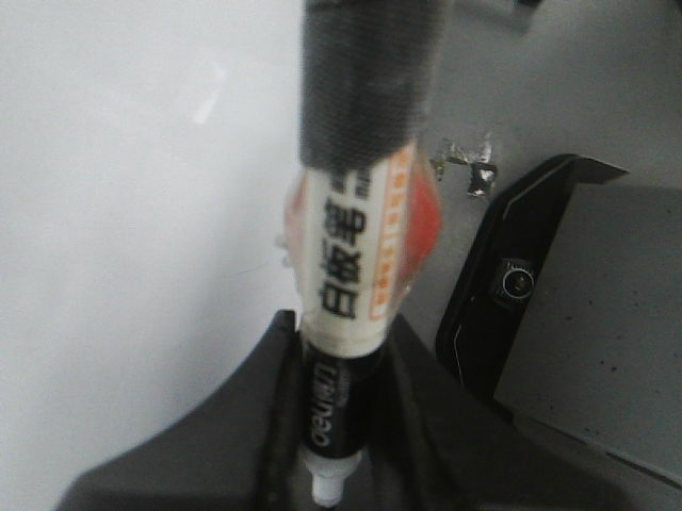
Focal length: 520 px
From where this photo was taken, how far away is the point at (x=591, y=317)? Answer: The estimated depth of the point at (x=591, y=317) from the camera is 68.5 centimeters.
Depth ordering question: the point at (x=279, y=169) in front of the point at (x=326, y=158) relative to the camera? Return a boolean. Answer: false
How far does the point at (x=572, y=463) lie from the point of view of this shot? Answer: The picture puts the point at (x=572, y=463) at a depth of 6.9 centimeters.
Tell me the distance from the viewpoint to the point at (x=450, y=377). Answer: The range from the camera to the point at (x=450, y=377) is 9.1 centimeters.
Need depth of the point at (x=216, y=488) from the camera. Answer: The distance from the camera to the point at (x=216, y=488) is 5.6 centimeters.
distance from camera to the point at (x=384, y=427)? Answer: The camera depth at the point at (x=384, y=427) is 9.8 centimeters.
